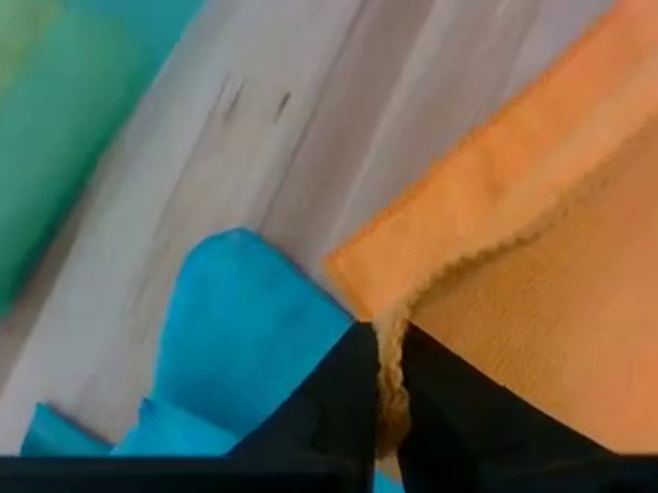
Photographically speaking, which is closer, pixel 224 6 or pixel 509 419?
pixel 509 419

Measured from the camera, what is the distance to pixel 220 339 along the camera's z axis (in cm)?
24.6

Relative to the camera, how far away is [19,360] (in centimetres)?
28.6

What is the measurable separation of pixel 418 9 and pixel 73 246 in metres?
0.207

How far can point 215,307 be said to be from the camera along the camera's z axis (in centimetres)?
24.9

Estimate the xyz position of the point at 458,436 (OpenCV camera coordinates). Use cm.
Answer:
(1.4, 2.1, 6.3)

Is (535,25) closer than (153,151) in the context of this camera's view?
Yes

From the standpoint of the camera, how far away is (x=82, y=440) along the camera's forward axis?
0.259m

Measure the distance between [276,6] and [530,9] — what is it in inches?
4.75

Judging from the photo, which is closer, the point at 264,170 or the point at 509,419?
the point at 509,419

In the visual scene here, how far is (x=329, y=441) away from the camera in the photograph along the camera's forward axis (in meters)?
0.061

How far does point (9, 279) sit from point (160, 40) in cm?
14.4

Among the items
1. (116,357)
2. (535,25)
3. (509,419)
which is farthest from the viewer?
(116,357)

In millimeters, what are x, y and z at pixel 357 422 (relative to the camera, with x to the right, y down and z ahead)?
(3, 21, 66)

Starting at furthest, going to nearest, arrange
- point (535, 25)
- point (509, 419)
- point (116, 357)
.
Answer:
point (116, 357)
point (535, 25)
point (509, 419)

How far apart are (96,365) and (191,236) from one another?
3.09 inches

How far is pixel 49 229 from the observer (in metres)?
0.289

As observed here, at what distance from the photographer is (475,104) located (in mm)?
230

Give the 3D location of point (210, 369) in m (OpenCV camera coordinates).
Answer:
(-0.052, 0.053, 0.242)

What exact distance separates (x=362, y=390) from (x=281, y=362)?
163mm

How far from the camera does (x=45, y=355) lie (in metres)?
0.281

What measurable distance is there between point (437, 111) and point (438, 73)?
17mm

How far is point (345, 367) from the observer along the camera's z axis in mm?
82
